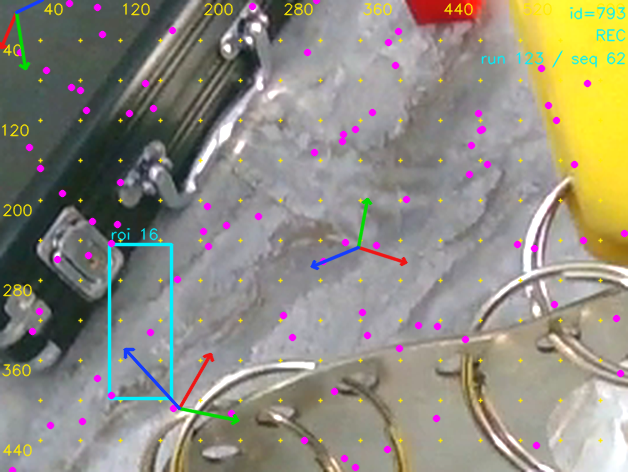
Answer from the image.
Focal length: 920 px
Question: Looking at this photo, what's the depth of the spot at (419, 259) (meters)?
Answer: 0.37m

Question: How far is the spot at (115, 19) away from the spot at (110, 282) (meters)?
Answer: 0.14m

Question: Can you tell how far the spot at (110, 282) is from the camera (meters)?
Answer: 0.42m

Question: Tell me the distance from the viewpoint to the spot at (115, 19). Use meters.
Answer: 0.46m

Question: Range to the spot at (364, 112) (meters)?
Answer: 0.44m

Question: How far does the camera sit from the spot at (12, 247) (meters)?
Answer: 0.39m

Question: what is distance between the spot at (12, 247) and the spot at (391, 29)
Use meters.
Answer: 0.22m

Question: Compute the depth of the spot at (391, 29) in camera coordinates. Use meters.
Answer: 0.46m

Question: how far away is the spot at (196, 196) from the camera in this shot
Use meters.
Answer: 0.45m

